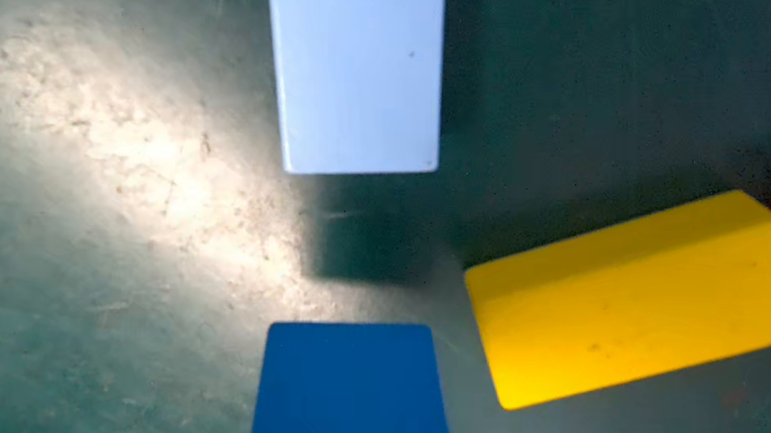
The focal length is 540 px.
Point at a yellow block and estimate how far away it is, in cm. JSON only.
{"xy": [638, 300], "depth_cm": 10.8}
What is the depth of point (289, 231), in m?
0.121
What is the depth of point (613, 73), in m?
0.105
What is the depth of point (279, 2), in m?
0.089
